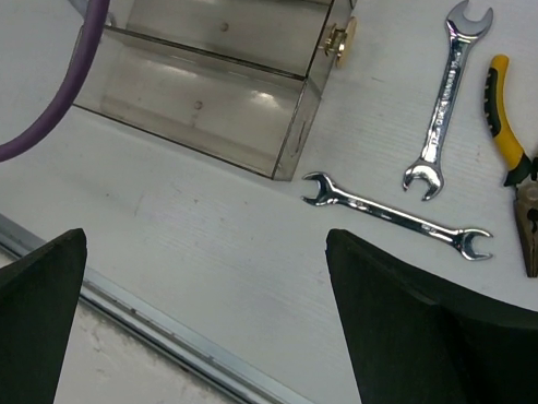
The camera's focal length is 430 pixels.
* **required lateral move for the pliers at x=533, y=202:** right
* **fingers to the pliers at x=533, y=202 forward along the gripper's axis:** 9.9 cm
